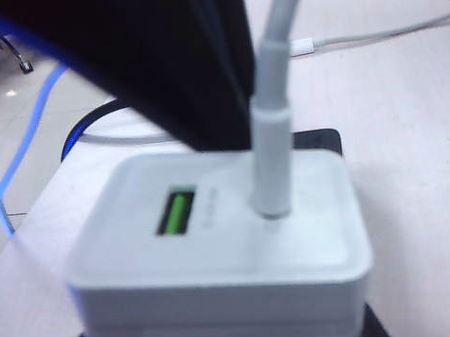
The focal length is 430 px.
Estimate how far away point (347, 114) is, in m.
0.267
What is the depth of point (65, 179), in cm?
27.3
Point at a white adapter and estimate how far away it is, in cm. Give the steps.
Position in the image: (175, 266)
Opposite edges: (74, 249), (369, 249)
Apparent span = 369 − 74 = 295 px
Actual span ≈ 4.6 cm
Depth = focal length × actual span / apparent span = 430 × 4.6 / 295 = 6.7 cm
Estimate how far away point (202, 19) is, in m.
0.077
